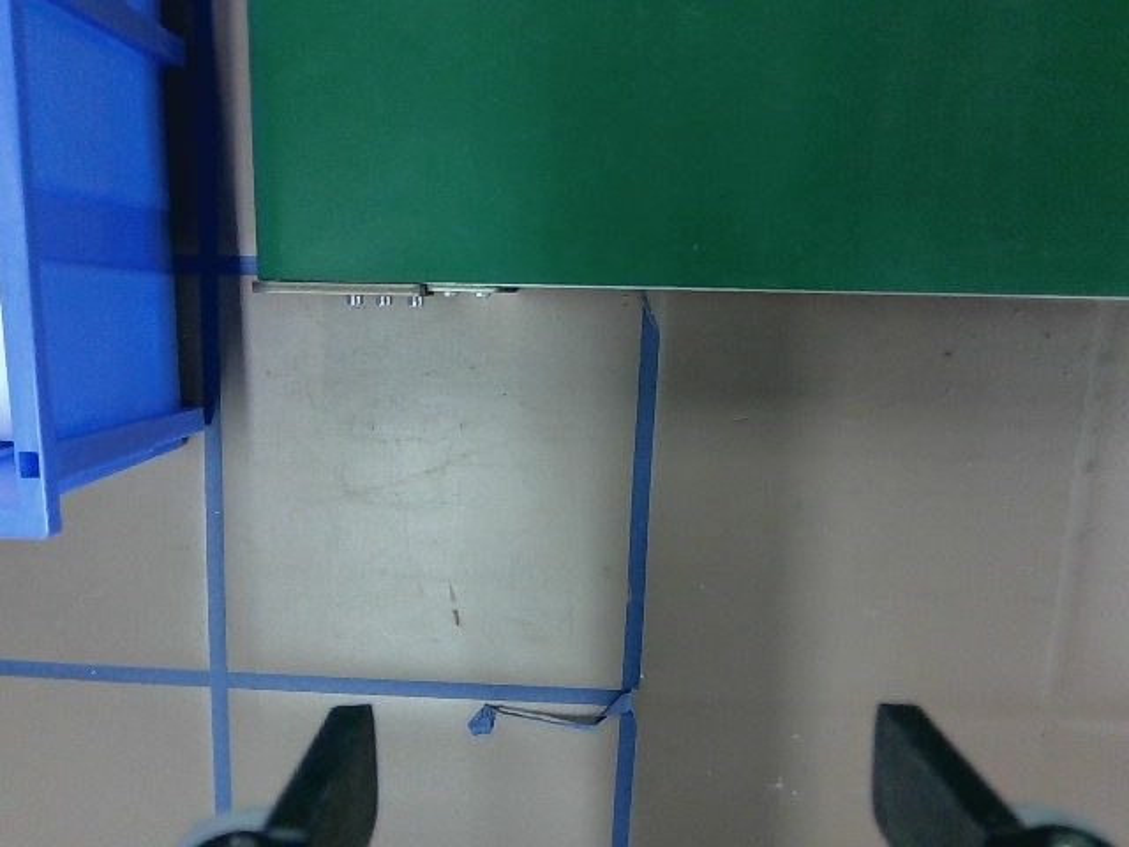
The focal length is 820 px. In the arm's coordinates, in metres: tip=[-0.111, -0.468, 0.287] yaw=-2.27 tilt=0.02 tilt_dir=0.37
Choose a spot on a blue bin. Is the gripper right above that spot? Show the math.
Blue bin: pixel (92, 406)
Where the gripper would land: (603, 474)
Gap right in the picture: about -0.229 m
Gap up in the picture: about 0.049 m
Picture right, in the arm's axes = (cos(yaw), sin(yaw)) = (cos(-2.27), sin(-2.27)) = (-0.644, -0.765)
Picture up, in the arm's axes = (-sin(yaw), cos(yaw)) = (0.765, -0.644)
Move = gap right * picture right + gap up * picture up = -0.229 * (-0.644, -0.765) + 0.049 * (0.765, -0.644) = (0.185, 0.144) m
Goal = tip + move = (-0.111, -0.468) + (0.185, 0.144) = (0.074, -0.324) m
Length of the move = sqrt(0.185^2 + 0.144^2) = 0.234 m
Lined up (within 0.02 m)? 0.234 >= 0.02, so no
